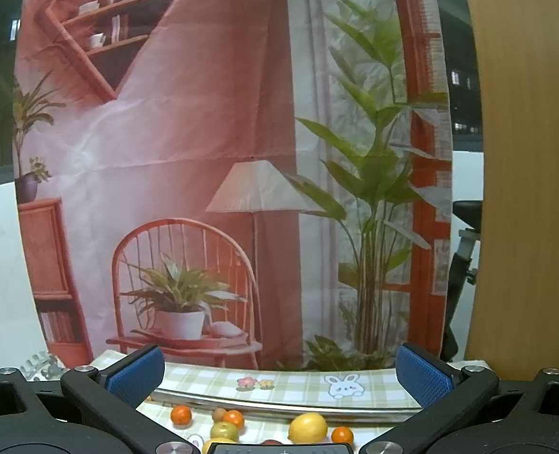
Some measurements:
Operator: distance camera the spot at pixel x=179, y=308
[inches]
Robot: approx. 36.7 inches
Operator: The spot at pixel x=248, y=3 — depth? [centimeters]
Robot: approx. 77.8 centimeters
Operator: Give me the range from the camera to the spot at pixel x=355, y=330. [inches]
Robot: approx. 35.7 inches
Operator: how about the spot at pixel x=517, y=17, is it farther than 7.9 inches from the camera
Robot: yes
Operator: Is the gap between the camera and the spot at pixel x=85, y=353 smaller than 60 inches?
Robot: yes
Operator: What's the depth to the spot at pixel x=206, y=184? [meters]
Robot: approx. 0.868 meters
